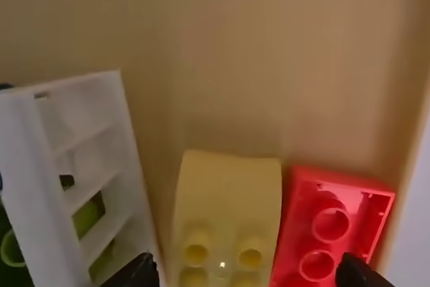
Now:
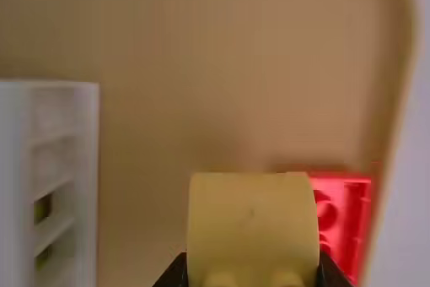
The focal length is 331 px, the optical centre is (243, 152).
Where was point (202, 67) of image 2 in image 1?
[193, 58]
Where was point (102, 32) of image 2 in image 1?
[83, 24]
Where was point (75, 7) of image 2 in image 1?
out of view
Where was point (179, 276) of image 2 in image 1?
on the gripper
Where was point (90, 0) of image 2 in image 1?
out of view
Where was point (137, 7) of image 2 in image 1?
out of view
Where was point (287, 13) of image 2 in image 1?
out of view
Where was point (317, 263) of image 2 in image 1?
on the gripper
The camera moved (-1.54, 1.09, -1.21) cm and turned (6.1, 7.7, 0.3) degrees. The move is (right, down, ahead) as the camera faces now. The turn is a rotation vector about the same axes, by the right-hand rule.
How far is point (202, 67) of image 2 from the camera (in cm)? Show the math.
Match in image 1: (193, 58)
Lens distortion: small
With the camera's turn undone = (193, 58) rotated by (-6.1, -7.7, -0.3) degrees = (148, 93)
Parallax in x = 148 - 202 = -54 px
Pixels from centre = 148 - 243 = -95 px
Depth = (focal length * move right - pixels from centre * move ahead) / parallax = (331 * (-1.54) - (-95) * (-1.21)) / (-54) = (-509.74 - 114.95) / (-54) = -624.69 / (-54) = 11.6 cm
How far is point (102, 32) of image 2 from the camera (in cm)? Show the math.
Match in image 1: (83, 24)
Lens distortion: small
With the camera's turn undone = (83, 24) rotated by (-6.1, -7.7, -0.3) degrees = (30, 56)
Parallax in x = 30 - 102 = -72 px
Pixels from centre = 30 - 243 = -213 px
Depth = (focal length * move right - pixels from centre * move ahead) / parallax = (331 * (-1.54) - (-213) * (-1.21)) / (-72) = (-509.74 - 257.73) / (-72) = -767.47 / (-72) = 10.7 cm
